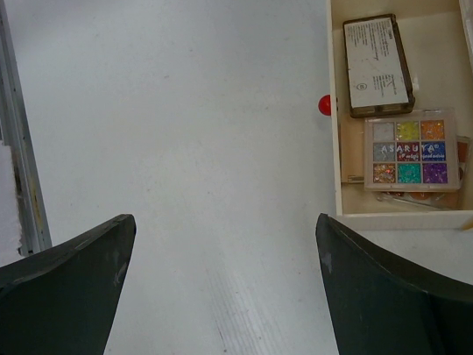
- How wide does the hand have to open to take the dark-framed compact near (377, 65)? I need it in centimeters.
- About 5.1 centimeters, judging by the image.
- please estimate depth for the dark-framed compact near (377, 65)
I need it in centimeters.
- Around 31.5 centimeters.
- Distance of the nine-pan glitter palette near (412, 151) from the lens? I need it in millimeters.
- About 285 millimeters.
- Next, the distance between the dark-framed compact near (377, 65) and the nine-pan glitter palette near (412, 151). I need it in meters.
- 0.090 meters or so.
